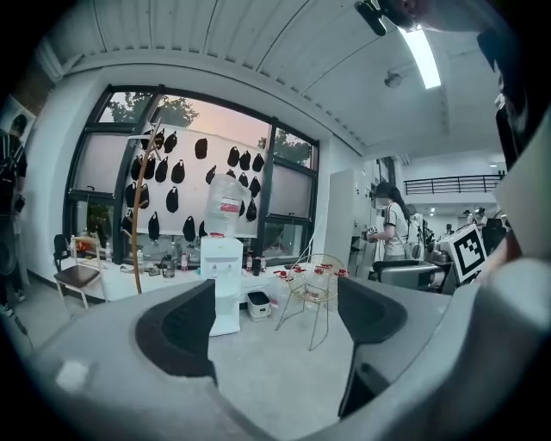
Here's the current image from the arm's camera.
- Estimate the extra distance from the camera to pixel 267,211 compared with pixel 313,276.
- about 0.9 ft
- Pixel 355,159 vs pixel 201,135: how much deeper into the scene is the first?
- about 3.4 ft
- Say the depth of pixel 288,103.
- about 4.8 ft
